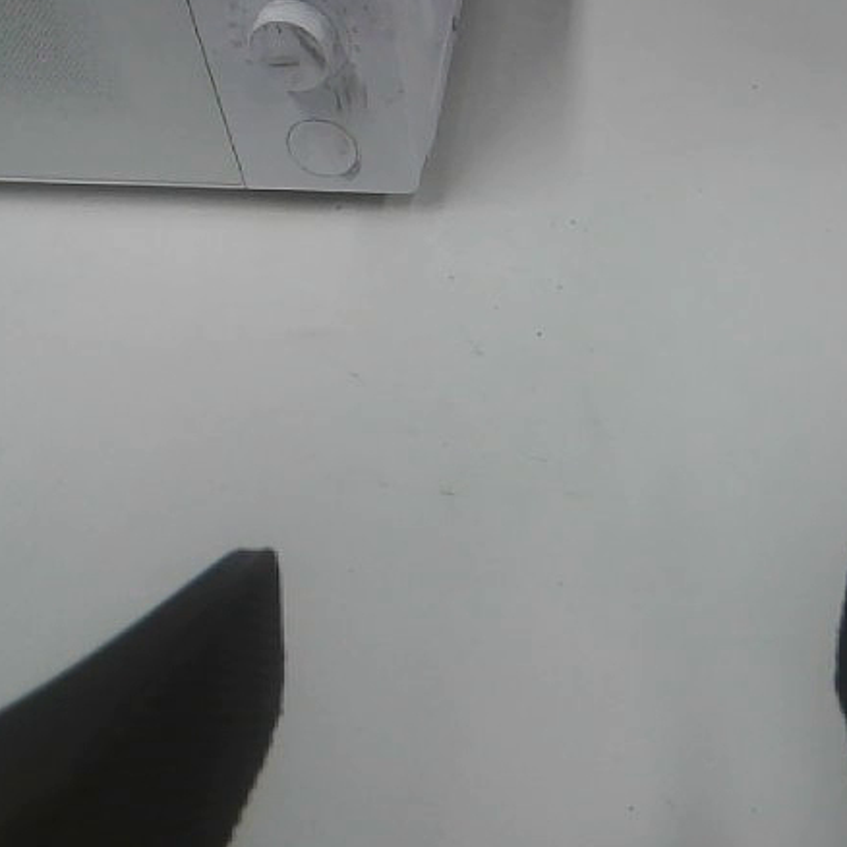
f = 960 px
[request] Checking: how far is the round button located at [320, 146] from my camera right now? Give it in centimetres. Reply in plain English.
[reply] 49.6 cm, roughly.
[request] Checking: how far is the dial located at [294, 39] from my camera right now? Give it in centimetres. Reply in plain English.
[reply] 43.1 cm, roughly.
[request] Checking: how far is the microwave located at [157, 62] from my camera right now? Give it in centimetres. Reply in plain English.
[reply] 46.3 cm, roughly.
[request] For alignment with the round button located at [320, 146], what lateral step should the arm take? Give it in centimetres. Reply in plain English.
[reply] About 11.5 cm to the left.
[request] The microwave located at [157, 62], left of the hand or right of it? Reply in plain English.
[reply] The microwave located at [157, 62]? left.
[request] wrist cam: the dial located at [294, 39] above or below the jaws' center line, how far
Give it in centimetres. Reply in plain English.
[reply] Around 5.3 cm up, I think.
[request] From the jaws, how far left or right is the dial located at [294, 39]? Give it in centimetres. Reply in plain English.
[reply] Something like 11.1 cm to the left.
